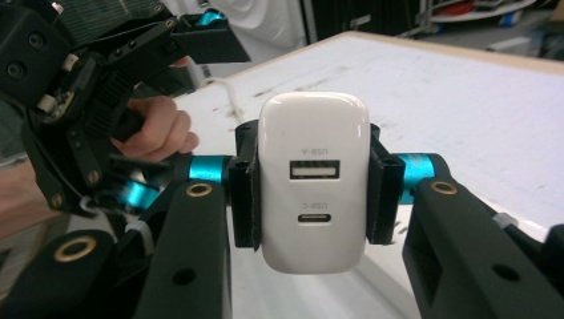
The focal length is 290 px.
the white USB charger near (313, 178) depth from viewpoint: 0.093 meters.
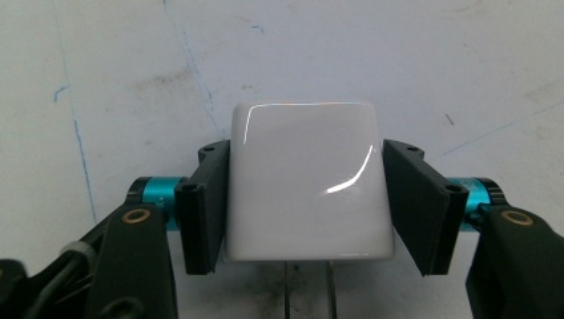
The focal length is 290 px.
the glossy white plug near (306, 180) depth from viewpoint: 0.081 meters.
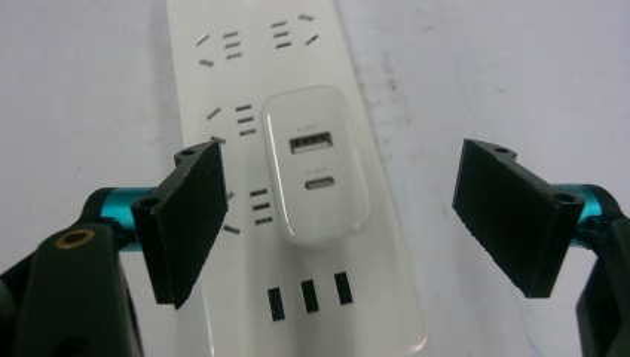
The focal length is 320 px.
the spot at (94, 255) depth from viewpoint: 0.062 meters.
